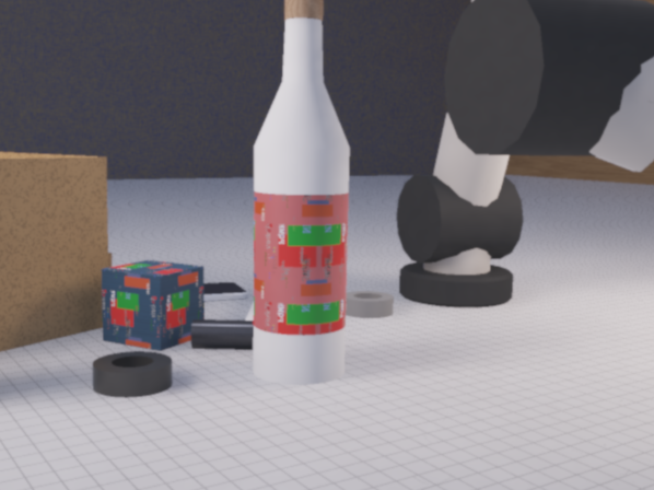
At what distance from the camera does the box at <151, 303> appear? Measure in meters. A rough figure will do. Number only. 0.72
More than 1.1 m between the camera and the surface at <290, 108>? no
Please report the distance between the lens and the bottle at <301, 217>. Measure in meters. A rough figure will do. Number only. 0.62
Let me know the depth of the surface at <89, 272>. Measure in meters. A rough figure will do. Number only. 0.79
